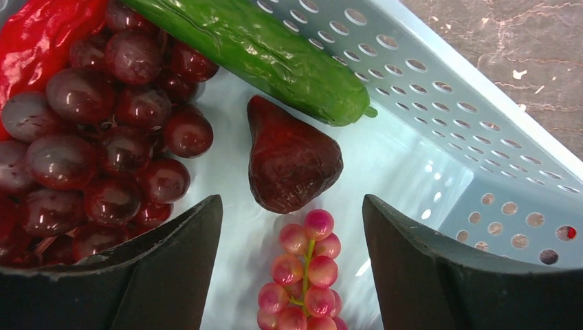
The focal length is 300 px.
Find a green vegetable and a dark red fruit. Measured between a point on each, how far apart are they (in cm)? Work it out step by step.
Green vegetable: pixel (267, 51), depth ≈ 11.6 cm
Dark red fruit: pixel (291, 161), depth ≈ 12.9 cm
Gap across the image ≈ 4.4 cm
Depth gap = 12.9 - 11.6 = 1.3 cm
Straight-line distance = √(gap across the image² + depth gap²) = √(4.4² + 1.3²) = 4.6 cm
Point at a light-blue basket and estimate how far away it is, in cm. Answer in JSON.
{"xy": [441, 103], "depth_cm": 13.4}
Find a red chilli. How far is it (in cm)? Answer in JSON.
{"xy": [41, 41], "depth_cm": 11.8}
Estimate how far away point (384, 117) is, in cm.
18.6
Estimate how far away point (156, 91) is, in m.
0.121
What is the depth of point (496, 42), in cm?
19.3
